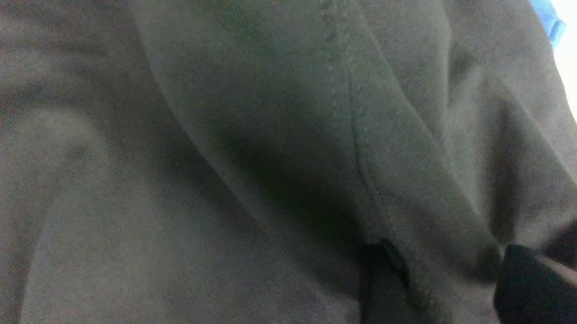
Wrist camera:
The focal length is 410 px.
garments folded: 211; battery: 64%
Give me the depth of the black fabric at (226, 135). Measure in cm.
approx. 15.7 cm
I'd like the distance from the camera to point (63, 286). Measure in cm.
approx. 15.7 cm
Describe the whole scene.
Dark grey fabric with soft folds fills almost the whole view, and a line of stitching runs down it. Dark gripper tips show at the bottom edge, and there is a bit of blue and a pale area at the upper right.
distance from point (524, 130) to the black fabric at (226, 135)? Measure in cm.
approx. 11.6 cm
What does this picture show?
It shows a close-up of dark, folded fabric with a stitched seam, with dark gripper tips at the bottom edge.
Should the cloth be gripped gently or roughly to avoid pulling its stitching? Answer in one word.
Gently
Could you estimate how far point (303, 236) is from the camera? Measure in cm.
approx. 15.7 cm
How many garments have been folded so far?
211 garments have been folded so far.
